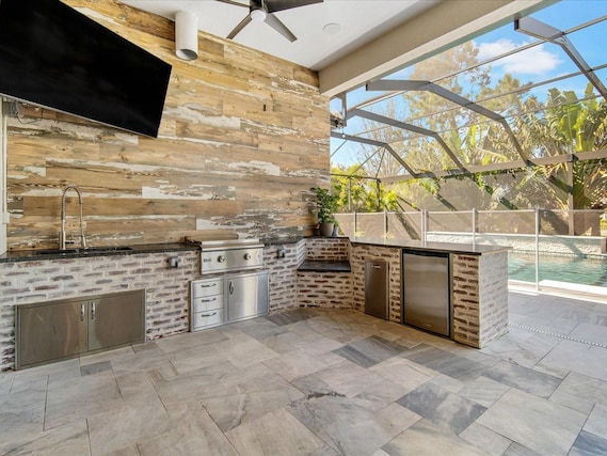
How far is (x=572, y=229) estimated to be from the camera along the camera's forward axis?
600 centimetres

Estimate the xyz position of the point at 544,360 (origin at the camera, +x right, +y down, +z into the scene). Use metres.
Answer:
(2.07, 1.14, 2.81)

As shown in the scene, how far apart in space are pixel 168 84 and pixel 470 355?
4.15 m

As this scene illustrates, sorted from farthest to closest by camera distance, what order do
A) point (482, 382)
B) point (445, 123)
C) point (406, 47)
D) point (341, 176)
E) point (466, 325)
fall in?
1. point (341, 176)
2. point (445, 123)
3. point (406, 47)
4. point (466, 325)
5. point (482, 382)

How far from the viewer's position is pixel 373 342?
10.5 ft

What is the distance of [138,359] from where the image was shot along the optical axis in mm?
2822

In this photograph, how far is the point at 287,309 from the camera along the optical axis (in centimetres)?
432

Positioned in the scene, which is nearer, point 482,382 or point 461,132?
point 482,382

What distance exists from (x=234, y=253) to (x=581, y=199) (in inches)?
326

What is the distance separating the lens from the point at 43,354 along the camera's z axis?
8.85 ft

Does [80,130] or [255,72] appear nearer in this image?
[80,130]

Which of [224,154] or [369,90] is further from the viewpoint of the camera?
[369,90]

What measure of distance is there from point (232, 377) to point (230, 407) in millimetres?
409

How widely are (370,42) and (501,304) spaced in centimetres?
368

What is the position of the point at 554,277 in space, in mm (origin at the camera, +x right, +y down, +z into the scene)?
(4156, 816, 5420)

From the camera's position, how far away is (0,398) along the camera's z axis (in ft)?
7.17

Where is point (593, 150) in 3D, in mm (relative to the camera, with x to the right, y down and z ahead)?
(6329, -1700, 7151)

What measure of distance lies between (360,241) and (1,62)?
3788 millimetres

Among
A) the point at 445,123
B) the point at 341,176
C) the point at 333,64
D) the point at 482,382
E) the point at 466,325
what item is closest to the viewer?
the point at 482,382

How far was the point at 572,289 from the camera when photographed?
5.12 m

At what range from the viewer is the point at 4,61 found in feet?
7.54

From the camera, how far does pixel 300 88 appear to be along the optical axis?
5.08 meters

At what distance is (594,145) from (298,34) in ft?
23.3
